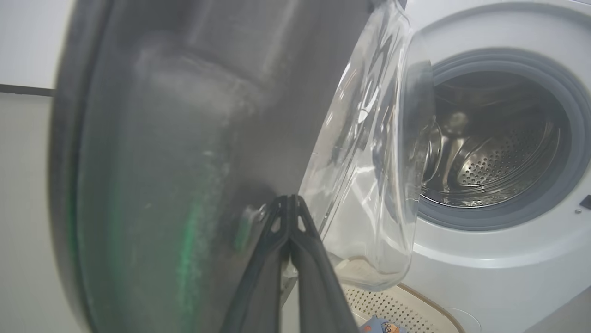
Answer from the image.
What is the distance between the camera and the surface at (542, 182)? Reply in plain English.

It's about 36.7cm away.

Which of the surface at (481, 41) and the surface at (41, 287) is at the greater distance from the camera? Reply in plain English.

The surface at (41, 287), by depth.

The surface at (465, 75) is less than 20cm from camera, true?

No.

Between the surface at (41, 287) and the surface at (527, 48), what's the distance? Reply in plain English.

97.2cm

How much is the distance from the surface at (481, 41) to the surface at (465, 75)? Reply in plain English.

Around 5.1cm.

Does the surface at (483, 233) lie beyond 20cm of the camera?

Yes.

